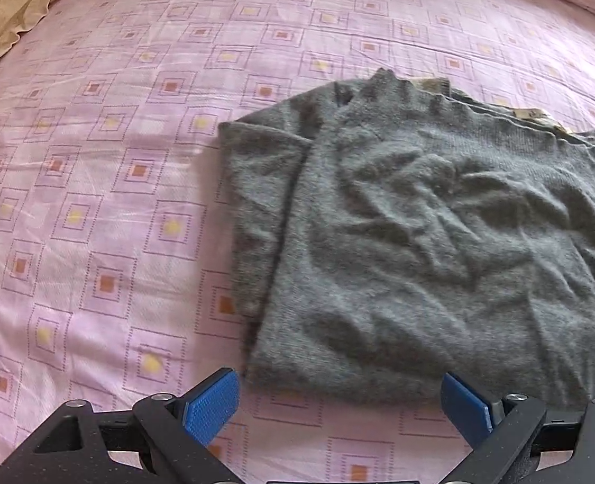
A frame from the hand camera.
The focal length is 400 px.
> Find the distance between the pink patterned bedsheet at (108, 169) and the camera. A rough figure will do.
26 cm
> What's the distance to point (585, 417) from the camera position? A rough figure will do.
7 cm
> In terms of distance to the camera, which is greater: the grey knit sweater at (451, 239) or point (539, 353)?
The grey knit sweater at (451, 239)
